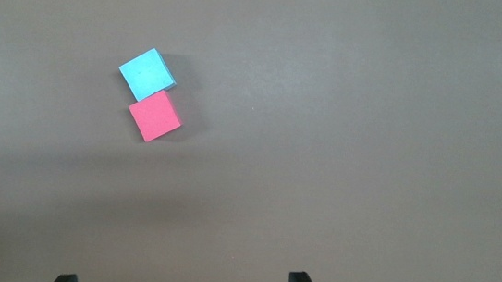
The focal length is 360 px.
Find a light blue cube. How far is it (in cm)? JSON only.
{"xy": [146, 74], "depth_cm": 52.8}
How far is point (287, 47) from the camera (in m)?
0.576
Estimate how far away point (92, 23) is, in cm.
57.7
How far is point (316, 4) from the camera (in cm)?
56.8
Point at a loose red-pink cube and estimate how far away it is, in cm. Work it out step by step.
Location: (154, 116)
Edges: (146, 98), (164, 135)
Size in the image = sqrt((164 - 146)**2 + (135 - 98)**2) = 41 px
Real size ~ 6.0 cm
Distance = focal length * real size / size in the image = 360 * 6.0 / 41 = 52.7 cm
